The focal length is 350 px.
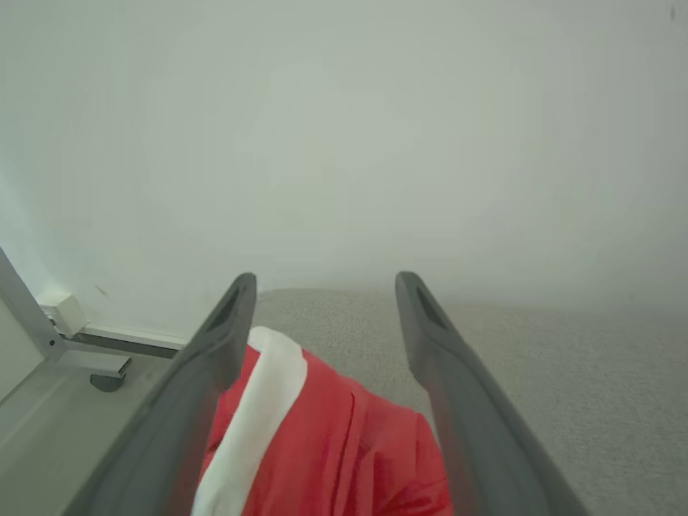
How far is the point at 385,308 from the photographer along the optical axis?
1.184 feet

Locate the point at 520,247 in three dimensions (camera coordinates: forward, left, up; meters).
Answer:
(0.445, -0.220, 0.013)

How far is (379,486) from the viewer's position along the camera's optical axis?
159 mm

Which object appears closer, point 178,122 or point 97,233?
point 178,122

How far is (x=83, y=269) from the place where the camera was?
25.33 inches

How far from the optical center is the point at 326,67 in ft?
1.302

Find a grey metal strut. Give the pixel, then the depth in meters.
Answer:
[3,286], 0.573 meters

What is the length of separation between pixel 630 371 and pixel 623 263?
21.0 centimetres

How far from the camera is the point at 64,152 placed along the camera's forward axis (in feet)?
1.713

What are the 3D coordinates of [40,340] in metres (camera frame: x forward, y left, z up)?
(0.640, 0.619, -0.167)

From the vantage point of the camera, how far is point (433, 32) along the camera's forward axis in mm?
361

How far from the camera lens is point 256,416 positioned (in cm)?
13.8

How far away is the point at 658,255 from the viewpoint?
1.353 ft

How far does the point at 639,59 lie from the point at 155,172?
59.4 cm

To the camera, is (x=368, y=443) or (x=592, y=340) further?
(x=592, y=340)

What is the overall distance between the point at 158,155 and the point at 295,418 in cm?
47.8

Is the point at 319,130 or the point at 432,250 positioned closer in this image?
the point at 319,130

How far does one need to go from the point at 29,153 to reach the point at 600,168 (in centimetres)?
82.8
